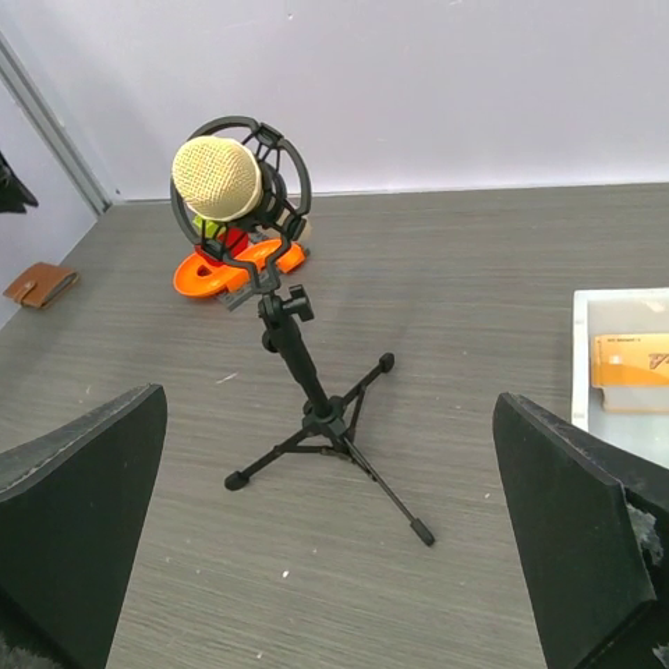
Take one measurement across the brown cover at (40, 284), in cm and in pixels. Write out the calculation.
Real span ≈ 8.2 cm
Endpoints: (18, 303), (62, 266)
Span in pixels = √((62 - 18)² + (303 - 266)²) = 57 px
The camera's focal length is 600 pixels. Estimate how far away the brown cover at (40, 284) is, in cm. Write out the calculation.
Distance = focal length · real span / span in pixels = 600 · 8.2 / 57 = 86.3 cm
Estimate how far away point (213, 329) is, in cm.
72.3
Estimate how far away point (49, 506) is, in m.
0.092
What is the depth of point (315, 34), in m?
0.707
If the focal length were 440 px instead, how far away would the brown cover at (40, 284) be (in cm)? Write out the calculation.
Distance = focal length · real span / span in pixels = 440 · 8.2 / 57 = 63.3 cm
